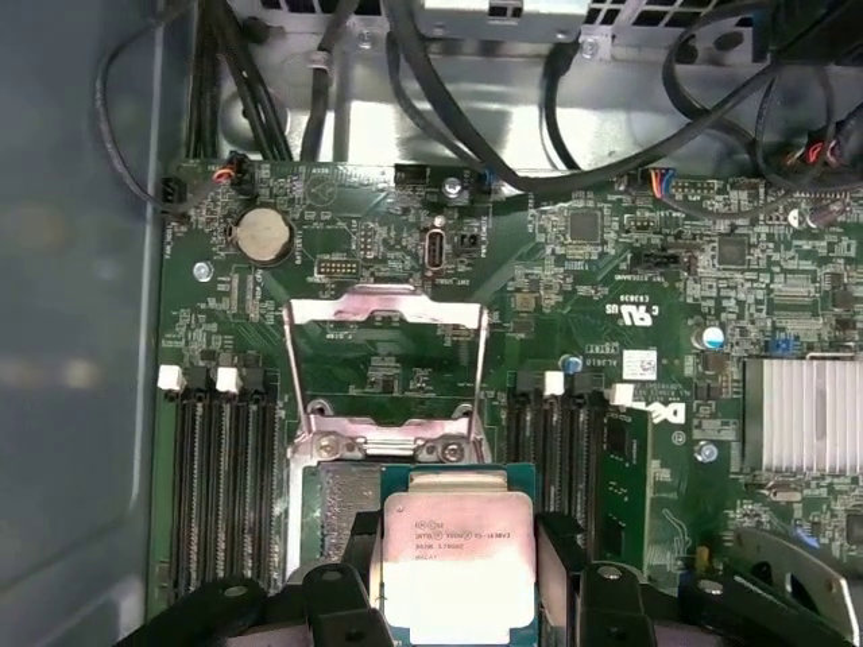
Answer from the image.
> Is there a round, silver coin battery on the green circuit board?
Yes, there is.
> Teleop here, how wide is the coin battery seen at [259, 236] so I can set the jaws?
The coin battery seen at [259, 236]: about 23 mm.
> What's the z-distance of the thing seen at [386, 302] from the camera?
It's 202 mm away.
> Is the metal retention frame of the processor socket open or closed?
The metal retention frame is open.
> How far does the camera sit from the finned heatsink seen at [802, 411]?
197 mm.
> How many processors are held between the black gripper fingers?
One processor is held between the gripper fingers.
